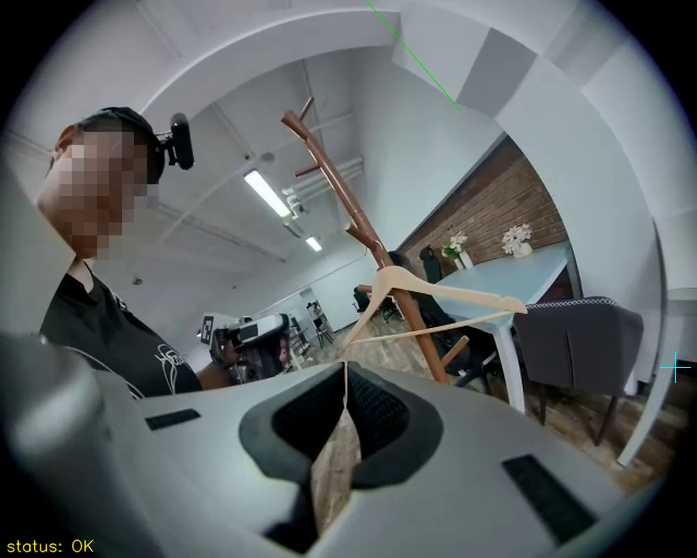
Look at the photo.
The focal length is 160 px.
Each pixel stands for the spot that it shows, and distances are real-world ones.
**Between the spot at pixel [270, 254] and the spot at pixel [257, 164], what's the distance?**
approximately 3.28 m

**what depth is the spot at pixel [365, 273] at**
approximately 5.27 m

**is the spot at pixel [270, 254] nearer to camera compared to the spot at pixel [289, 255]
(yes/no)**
yes

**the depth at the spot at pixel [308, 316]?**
approximately 5.44 m

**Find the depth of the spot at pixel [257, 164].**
approximately 1.66 m

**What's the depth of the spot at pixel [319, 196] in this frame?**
approximately 3.18 m

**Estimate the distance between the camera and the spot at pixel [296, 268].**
approximately 5.46 m

